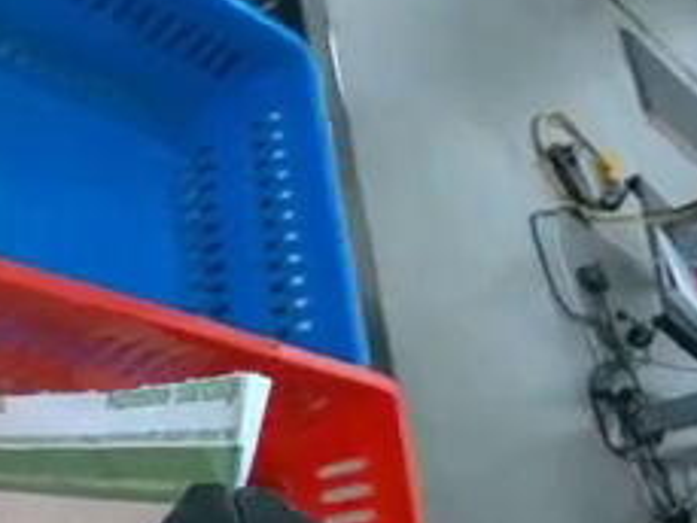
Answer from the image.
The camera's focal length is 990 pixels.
Pixel [470, 86] or pixel [692, 244]: which one is nearer the camera? Pixel [470, 86]
Which is farther from the spot the photo was taken from, pixel [400, 117] or pixel [214, 439]? Pixel [400, 117]
How far is it from pixel [403, 132] over to pixel [400, 117], in m? 0.04 m
What's the distance from my viewpoint to pixel [525, 4], in m? 3.54 m
